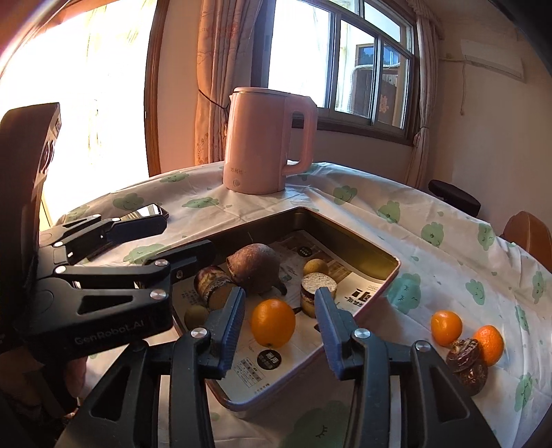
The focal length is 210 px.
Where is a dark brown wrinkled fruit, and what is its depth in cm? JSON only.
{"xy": [254, 266], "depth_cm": 18.1}
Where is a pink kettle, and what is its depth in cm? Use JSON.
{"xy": [261, 114], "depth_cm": 34.2}
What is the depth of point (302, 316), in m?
0.18
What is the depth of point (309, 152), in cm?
38.4
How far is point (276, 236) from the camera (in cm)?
27.5
